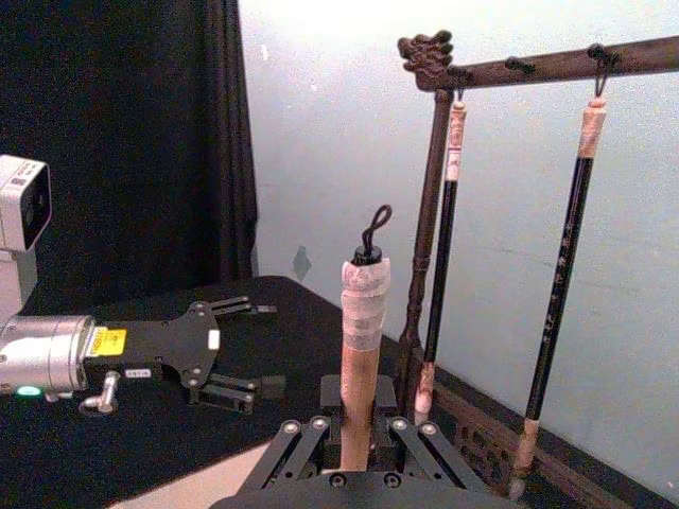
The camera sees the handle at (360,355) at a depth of 131 millimetres.
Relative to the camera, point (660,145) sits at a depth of 328 millimetres.
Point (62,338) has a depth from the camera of 298 millimetres.
